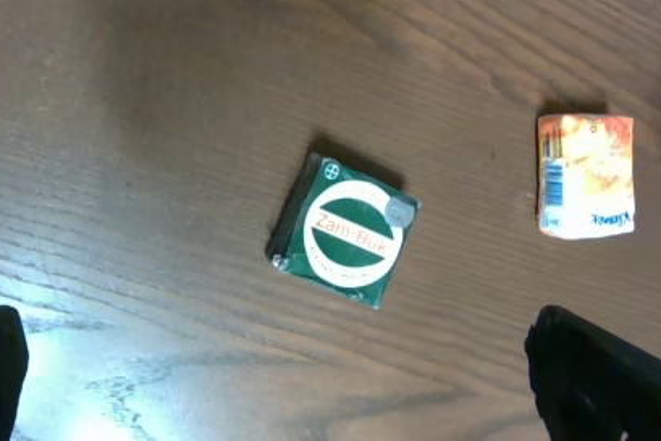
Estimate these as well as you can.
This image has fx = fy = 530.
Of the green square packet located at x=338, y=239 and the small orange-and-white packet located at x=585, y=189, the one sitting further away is the small orange-and-white packet.
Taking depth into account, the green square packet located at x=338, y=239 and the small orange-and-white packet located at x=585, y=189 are 6.5 inches apart.
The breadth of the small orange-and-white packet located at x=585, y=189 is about 2.1 inches.
